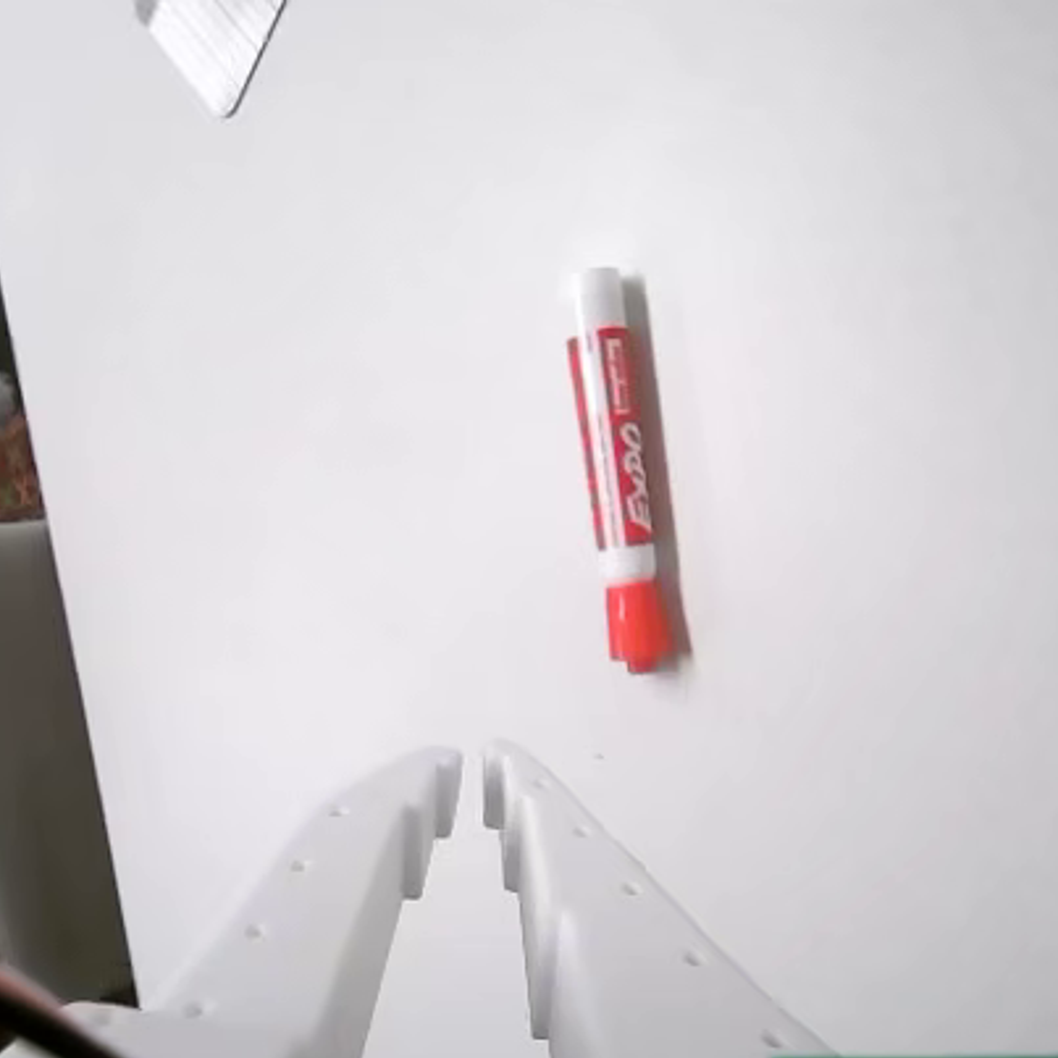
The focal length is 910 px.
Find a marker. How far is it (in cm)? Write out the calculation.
Position in the image: (602, 347)
Endpoints: (590, 272), (647, 670)
Apparent size = √((647 - 590)² + (670 - 272)²) = 402 px
Actual size ≈ 11.7 cm
Distance from the camera = focal length · actual size / apparent size = 910 · 11.7 / 402 = 26.5 cm
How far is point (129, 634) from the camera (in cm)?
48.3
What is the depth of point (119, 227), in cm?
42.0
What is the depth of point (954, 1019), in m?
0.25
